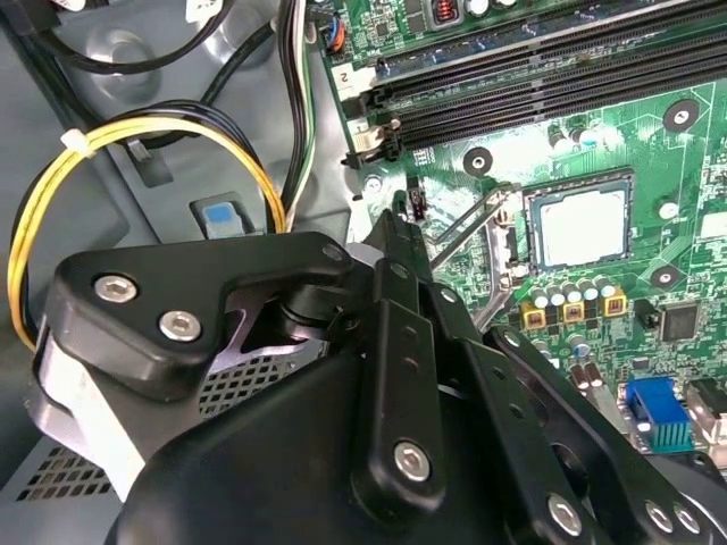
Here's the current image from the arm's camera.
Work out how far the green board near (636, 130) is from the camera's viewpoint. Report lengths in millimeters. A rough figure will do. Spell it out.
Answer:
One hundred seventy-one millimetres
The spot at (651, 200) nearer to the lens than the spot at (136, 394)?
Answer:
Nope
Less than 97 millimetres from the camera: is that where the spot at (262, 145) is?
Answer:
Nope
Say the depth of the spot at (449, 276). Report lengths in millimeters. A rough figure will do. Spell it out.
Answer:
Two hundred fifteen millimetres
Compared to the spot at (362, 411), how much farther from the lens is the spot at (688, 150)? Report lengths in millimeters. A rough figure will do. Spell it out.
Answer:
One hundred millimetres
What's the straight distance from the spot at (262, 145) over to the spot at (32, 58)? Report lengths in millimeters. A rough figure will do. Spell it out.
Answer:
Ninety-two millimetres
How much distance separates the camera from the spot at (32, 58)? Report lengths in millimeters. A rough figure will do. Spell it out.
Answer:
One hundred seventy-two millimetres
